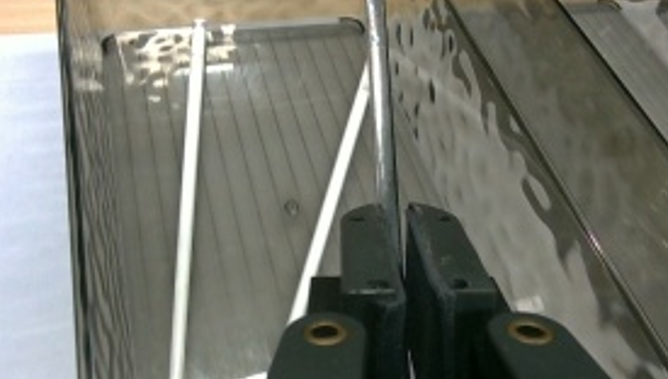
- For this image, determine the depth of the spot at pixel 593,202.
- 9.2 in.
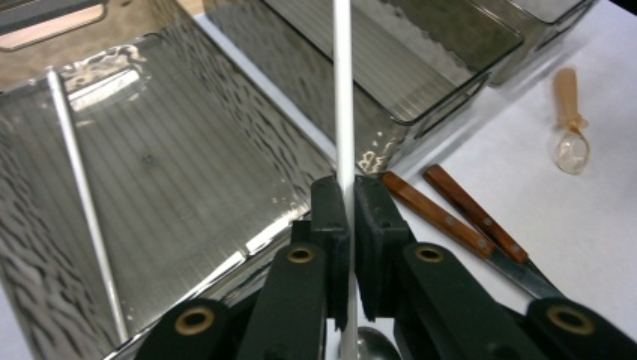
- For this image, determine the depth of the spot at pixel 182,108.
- 11.0 in.
